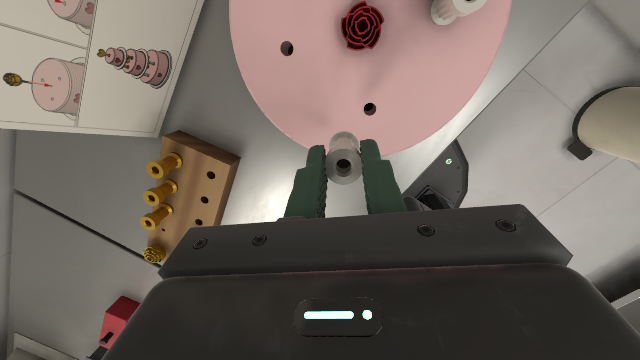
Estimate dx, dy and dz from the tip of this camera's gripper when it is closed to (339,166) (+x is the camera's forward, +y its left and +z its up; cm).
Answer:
(-0.3, 0.3, -0.8)

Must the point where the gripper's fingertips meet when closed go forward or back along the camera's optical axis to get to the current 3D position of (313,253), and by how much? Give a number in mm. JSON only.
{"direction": "back", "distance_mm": 95}

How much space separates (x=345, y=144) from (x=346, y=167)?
1.6 centimetres

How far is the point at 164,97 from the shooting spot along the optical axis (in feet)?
1.119

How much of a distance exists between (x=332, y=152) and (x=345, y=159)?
0.016 meters

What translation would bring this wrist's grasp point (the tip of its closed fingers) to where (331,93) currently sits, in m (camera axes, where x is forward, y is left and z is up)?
(0.078, 0.004, 0.071)

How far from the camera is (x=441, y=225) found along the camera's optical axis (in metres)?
0.068

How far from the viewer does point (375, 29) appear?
0.662ft

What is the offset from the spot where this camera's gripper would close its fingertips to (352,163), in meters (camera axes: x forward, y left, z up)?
(-0.016, -0.004, -0.007)

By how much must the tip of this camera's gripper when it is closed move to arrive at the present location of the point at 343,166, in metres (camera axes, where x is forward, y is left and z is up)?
(-0.004, 0.000, -0.008)

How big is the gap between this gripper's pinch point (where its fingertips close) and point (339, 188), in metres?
0.226

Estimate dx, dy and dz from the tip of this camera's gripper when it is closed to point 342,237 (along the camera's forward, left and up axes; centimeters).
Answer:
(-9.1, 0.9, -3.4)

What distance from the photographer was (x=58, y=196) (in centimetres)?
45.8

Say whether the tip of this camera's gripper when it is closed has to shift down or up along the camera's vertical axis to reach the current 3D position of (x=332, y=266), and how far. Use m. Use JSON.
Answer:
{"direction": "down", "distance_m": 0.040}

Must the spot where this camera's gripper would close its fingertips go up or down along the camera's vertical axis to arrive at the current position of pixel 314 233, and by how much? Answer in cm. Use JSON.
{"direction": "down", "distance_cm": 3.4}

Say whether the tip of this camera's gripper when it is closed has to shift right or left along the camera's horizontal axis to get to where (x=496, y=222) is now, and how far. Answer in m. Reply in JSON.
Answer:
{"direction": "right", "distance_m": 0.033}

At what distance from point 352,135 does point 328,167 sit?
0.049 meters

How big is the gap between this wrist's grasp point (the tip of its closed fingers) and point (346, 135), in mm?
28

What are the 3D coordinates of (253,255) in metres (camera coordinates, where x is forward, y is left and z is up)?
(0.071, 0.020, -0.023)

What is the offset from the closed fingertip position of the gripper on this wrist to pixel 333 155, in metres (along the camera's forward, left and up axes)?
(-0.017, 0.008, -0.002)
